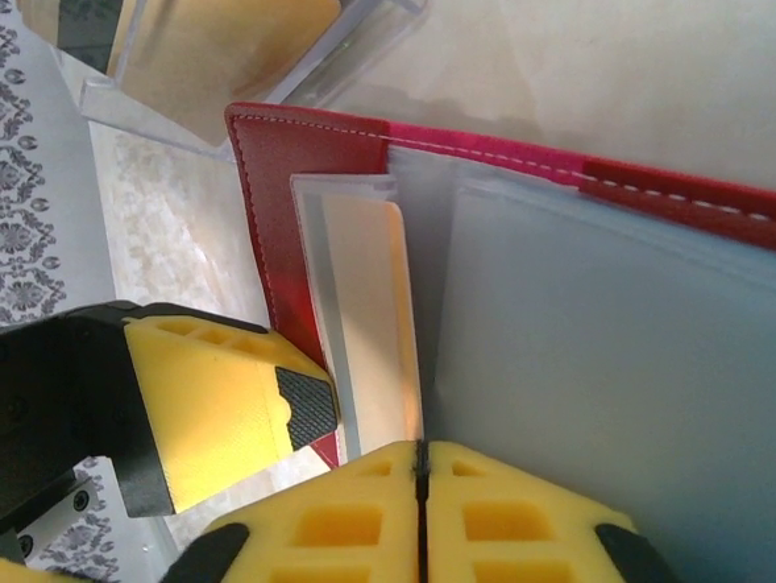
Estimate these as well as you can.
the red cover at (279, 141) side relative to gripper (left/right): left
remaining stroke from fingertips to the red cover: 59 millimetres
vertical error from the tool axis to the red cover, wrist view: 46 millimetres up
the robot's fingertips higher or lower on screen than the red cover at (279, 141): lower
